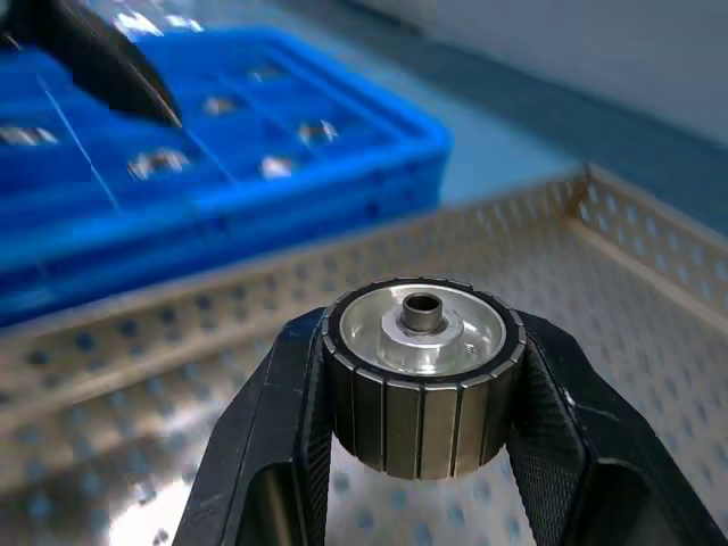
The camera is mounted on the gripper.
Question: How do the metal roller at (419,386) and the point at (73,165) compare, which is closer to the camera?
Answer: metal roller at (419,386)

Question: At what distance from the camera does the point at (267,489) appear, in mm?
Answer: 58

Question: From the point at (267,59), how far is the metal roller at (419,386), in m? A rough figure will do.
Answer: 0.39

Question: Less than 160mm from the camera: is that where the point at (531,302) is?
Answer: No

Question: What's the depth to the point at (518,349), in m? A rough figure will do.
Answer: 0.07

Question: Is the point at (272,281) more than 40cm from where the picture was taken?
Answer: No

